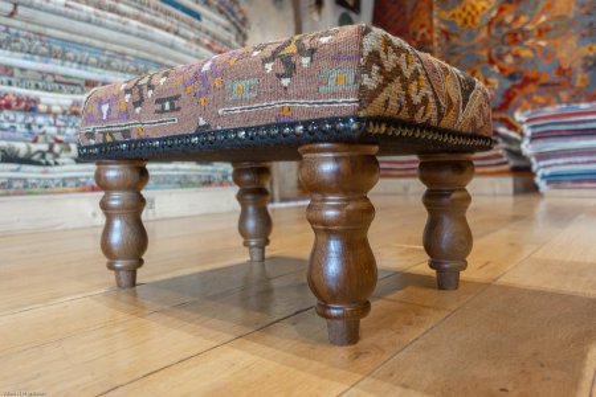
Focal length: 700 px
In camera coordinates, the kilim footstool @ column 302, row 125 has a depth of 32.2 in.
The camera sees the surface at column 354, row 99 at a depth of 30.9 in.
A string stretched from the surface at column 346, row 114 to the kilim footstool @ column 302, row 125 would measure 2.3 in.
